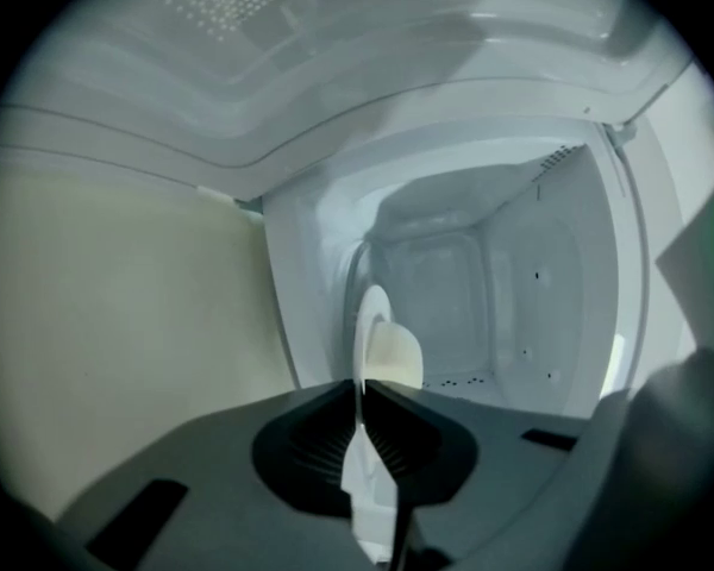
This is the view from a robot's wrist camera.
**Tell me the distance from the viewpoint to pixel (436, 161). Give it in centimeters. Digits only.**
7.8

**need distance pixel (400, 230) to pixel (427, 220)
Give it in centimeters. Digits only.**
4.5

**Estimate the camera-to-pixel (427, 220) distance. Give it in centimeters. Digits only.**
25.5

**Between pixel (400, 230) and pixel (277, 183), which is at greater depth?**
pixel (400, 230)

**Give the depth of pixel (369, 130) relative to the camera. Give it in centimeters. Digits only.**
6.0

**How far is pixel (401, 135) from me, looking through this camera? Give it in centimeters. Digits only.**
6.6

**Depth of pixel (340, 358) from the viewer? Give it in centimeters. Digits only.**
12.4

